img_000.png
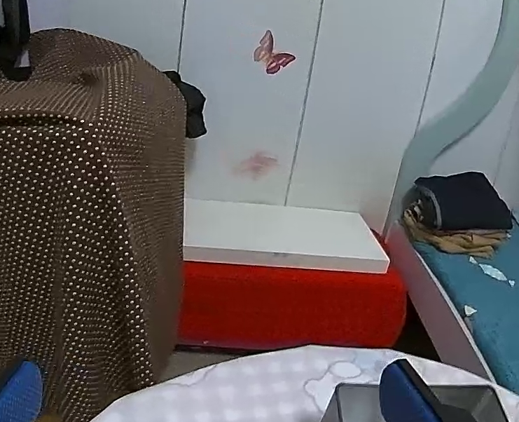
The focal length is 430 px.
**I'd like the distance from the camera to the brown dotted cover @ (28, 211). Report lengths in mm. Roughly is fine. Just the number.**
557

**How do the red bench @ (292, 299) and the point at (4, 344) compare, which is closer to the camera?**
point at (4, 344)

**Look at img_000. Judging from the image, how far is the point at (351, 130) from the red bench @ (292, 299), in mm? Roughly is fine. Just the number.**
569

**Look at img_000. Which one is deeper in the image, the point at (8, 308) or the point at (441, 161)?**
point at (441, 161)

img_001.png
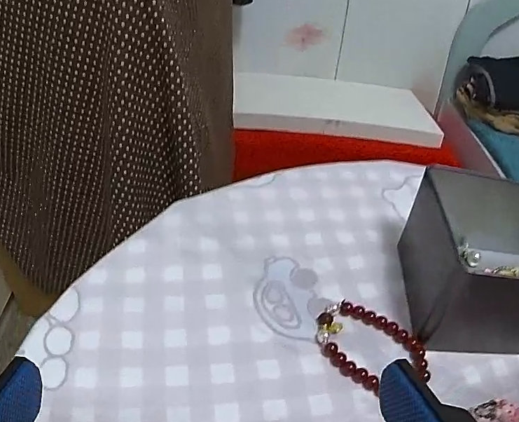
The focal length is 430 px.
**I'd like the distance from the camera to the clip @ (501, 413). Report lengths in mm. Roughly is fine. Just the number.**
196

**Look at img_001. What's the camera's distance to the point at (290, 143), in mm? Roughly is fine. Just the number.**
1101

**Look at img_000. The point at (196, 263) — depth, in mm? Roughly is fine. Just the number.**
1135

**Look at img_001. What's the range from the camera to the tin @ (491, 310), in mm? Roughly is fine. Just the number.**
205

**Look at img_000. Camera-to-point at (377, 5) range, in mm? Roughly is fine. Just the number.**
1176

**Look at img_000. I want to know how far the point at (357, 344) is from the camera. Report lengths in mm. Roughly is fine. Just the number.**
1279

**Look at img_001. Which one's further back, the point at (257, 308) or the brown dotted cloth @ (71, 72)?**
brown dotted cloth @ (71, 72)

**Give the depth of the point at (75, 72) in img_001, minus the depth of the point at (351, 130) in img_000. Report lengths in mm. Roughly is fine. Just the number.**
-802

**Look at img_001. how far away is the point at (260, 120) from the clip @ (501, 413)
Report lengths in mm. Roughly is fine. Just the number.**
985

